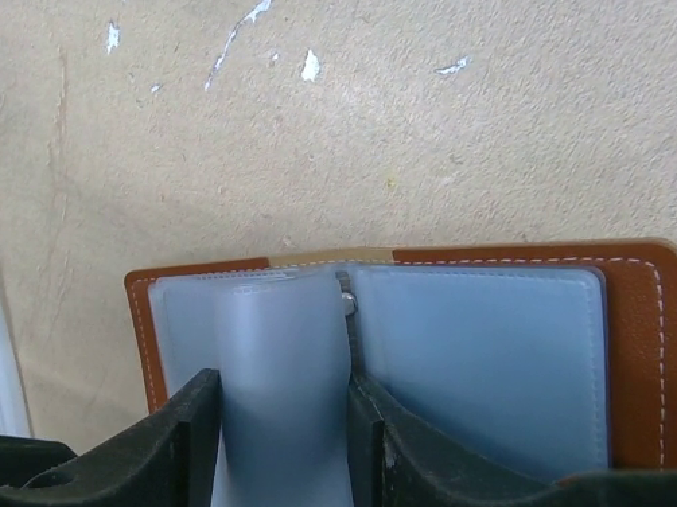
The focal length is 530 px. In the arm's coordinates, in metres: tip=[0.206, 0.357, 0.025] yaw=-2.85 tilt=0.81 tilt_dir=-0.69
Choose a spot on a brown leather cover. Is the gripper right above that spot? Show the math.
Brown leather cover: pixel (644, 270)
Where the gripper would land: (282, 380)
Offset right in the picture ≈ 0.082 m
Offset up in the picture ≈ 0.035 m
Picture right, in the arm's axes = (cos(yaw), sin(yaw)) = (cos(-2.85), sin(-2.85)) = (-0.958, -0.287)
Picture up, in the arm's axes = (-sin(yaw), cos(yaw)) = (0.287, -0.958)
Move = offset right × picture right + offset up × picture up = 0.082 × (-0.958, -0.287) + 0.035 × (0.287, -0.958) = (-0.069, -0.057) m
Target = tip + move = (0.206, 0.357) + (-0.069, -0.057) = (0.137, 0.300) m
Distance to move = √((-0.069)² + (-0.057)²) = 0.089 m
Lined up (within 0.02 m)? 0.089 ≥ 0.02, so no
